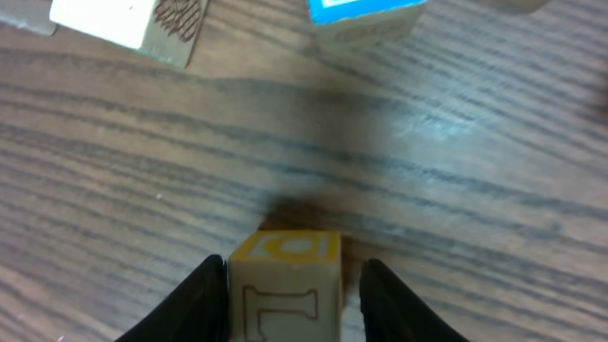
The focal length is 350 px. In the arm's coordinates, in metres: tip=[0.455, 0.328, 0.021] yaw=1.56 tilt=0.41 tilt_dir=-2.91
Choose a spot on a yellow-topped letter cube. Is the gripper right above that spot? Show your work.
Yellow-topped letter cube: at (285, 251)
Going straight down, the gripper lands at: (301, 275)
Offset right in the image ≈ -0.004 m
Offset up in the image ≈ 0.007 m
Image right, in the arm's axes = (cos(yaw), sin(yaw)) = (cos(1.56), sin(1.56)) = (0.011, 1.000)
Image up, in the arm's axes = (-sin(yaw), cos(yaw)) = (-1.000, 0.011)
Move = offset right × image right + offset up × image up = -0.004 × (0.011, 1.000) + 0.007 × (-1.000, 0.011) = (-0.007, -0.004) m
Goal = tip + move = (0.455, 0.328) + (-0.007, -0.004) = (0.448, 0.324) m
Distance to move = √((-0.007)² + (-0.004)²) = 0.008 m
Lined up (within 0.02 m)? 0.008 < 0.02, so yes
